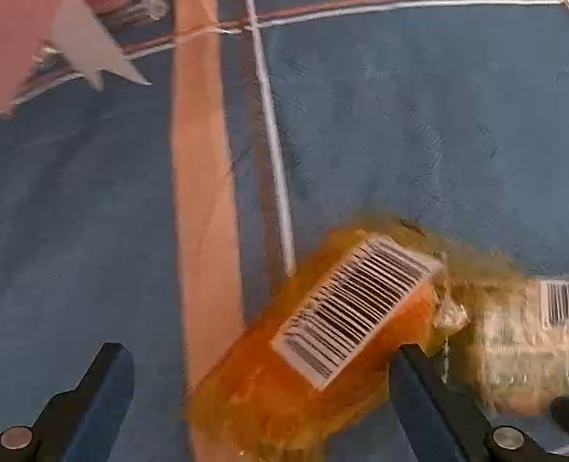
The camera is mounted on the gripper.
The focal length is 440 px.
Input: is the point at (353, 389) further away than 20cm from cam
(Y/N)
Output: N
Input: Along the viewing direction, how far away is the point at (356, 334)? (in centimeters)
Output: 10.9cm
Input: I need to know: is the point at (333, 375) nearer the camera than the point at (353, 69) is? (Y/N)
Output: Y
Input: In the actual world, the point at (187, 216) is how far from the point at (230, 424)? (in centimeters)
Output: 8.8cm
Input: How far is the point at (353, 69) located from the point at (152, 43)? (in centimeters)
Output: 10.8cm
